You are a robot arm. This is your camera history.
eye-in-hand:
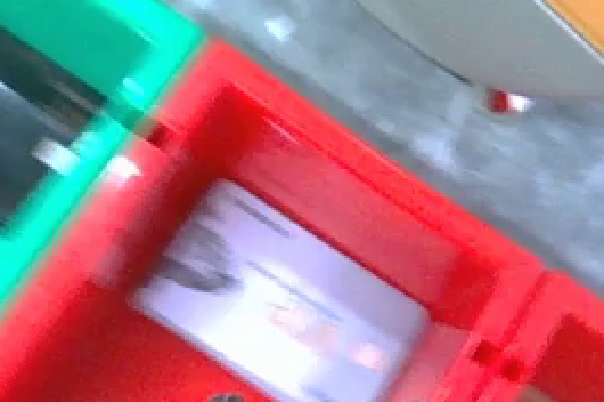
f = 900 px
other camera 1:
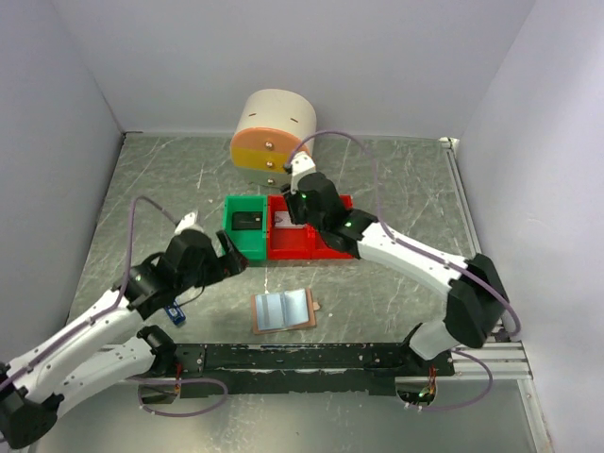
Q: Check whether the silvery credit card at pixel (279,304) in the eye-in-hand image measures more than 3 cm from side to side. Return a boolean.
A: true
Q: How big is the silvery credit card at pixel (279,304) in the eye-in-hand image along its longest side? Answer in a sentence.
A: In real life, the silvery credit card at pixel (279,304) in the eye-in-hand image is about 9.2 cm long.
